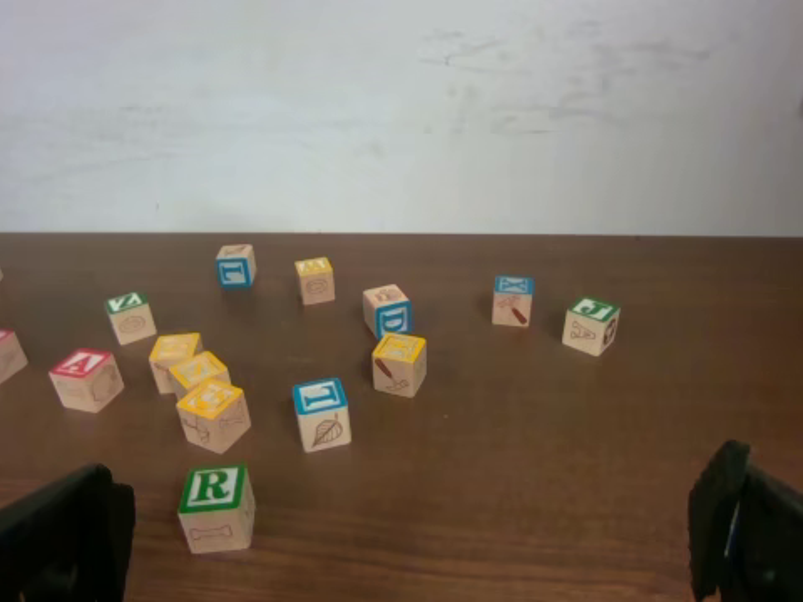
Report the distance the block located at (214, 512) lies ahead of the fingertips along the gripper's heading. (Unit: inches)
5.0 in forward.
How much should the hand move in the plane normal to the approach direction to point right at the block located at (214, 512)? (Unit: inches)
You'd move 3.3 in to the left and 5.3 in down.
